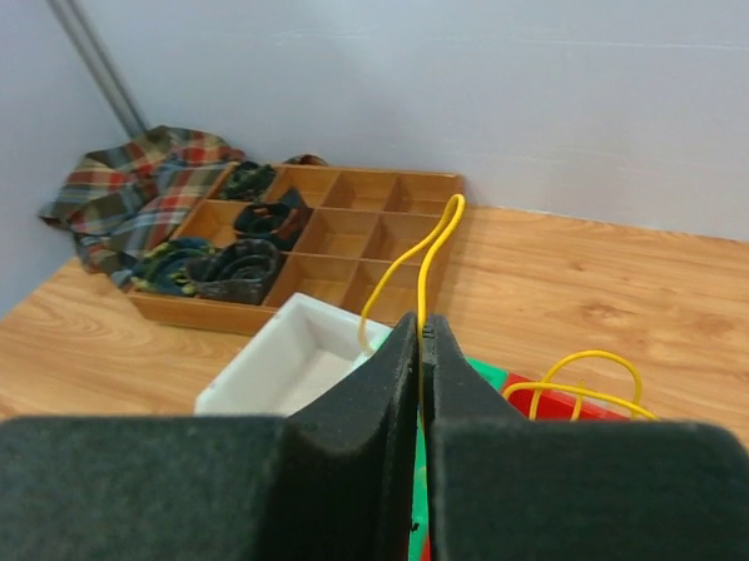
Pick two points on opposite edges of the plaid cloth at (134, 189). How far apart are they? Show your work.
Real size ≈ 24.2 cm
Edge pixels: (76, 252), (189, 131)
Size in pixels = √((189 - 76)² + (252 - 131)²) = 166 px
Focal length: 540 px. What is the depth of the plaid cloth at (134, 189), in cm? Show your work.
Depth = focal length × real size / size in pixels = 540 × 24.2 / 166 = 78.7 cm
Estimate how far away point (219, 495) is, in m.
0.031
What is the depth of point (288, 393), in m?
0.565
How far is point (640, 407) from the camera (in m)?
0.483
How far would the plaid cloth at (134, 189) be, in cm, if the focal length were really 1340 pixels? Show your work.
Depth = focal length × real size / size in pixels = 1340 × 24.2 / 166 = 195.3 cm
